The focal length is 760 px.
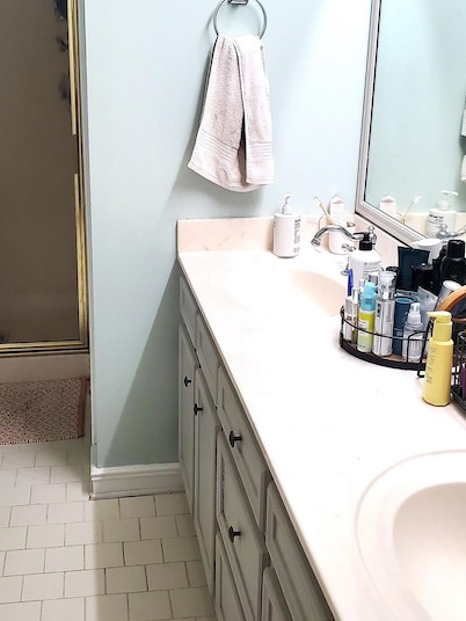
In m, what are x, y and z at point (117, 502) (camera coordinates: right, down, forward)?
(-0.36, 0.60, 2.38)

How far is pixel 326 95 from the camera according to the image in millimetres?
2159

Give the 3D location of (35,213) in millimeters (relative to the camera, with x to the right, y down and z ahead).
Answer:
(-812, -398, 3077)

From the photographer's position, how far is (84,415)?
2.89 m

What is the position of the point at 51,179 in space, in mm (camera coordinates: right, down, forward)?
(-737, -535, 3043)

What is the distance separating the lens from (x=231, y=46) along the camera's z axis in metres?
1.99

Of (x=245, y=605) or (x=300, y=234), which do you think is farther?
(x=300, y=234)

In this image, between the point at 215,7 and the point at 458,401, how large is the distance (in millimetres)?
1247

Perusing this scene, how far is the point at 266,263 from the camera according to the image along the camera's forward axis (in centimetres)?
212

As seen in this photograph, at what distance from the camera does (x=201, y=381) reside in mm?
1876

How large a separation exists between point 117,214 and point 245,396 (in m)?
0.98

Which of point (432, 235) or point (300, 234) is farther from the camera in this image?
point (300, 234)

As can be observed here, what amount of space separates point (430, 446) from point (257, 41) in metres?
1.27

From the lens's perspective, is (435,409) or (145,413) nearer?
(435,409)

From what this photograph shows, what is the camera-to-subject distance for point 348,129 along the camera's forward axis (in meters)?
2.20

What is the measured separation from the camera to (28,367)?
3.19 meters

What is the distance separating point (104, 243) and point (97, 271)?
0.09 meters

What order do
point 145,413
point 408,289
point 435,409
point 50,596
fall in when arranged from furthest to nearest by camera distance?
1. point 145,413
2. point 50,596
3. point 408,289
4. point 435,409

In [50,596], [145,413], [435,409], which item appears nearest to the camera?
[435,409]

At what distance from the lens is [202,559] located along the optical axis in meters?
2.02

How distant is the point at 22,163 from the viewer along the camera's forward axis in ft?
9.86

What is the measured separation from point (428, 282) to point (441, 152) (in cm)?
37

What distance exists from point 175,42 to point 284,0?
0.32 m
